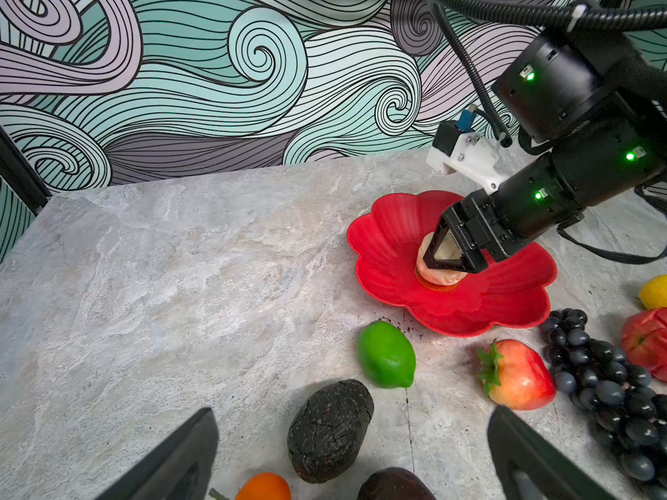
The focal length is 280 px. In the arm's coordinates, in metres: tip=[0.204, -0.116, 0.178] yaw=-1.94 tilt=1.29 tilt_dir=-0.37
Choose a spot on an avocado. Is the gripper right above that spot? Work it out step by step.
Avocado: pixel (330, 429)
Where the gripper would land: below the image
Gap right in the image ≈ -0.010 m
Gap up in the image ≈ 0.037 m
Image right, in the arm's axes = (cos(yaw), sin(yaw)) = (cos(-1.94), sin(-1.94)) = (-0.361, -0.933)
Image up, in the arm's axes = (-sin(yaw), cos(yaw)) = (0.933, -0.361)
Move = gap right × image right + gap up × image up = -0.010 × (-0.361, -0.933) + 0.037 × (0.933, -0.361) = (0.038, -0.004) m
New position = tip + move = (0.204, -0.116) + (0.038, -0.004) = (0.242, -0.120) m
Length of the move = √(0.038² + (-0.004)²) = 0.038 m
Lined up (within 0.02 m)? 0.038 ≥ 0.02, so no
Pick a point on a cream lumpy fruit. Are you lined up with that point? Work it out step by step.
Cream lumpy fruit: pixel (436, 272)
Where the gripper would land: below the image
Gap right in the image ≈ 0.110 m
Gap up in the image ≈ 0.206 m
Image right, in the arm's axes = (cos(yaw), sin(yaw)) = (cos(-1.94), sin(-1.94)) = (-0.361, -0.933)
Image up, in the arm's axes = (-sin(yaw), cos(yaw)) = (0.933, -0.361)
Move = gap right × image right + gap up × image up = 0.110 × (-0.361, -0.933) + 0.206 × (0.933, -0.361) = (0.152, -0.177) m
New position = tip + move = (0.204, -0.116) + (0.152, -0.177) = (0.356, -0.293) m
Length of the move = √(0.152² + (-0.177)²) = 0.233 m
Lined up (within 0.02 m)? 0.233 ≥ 0.02, so no
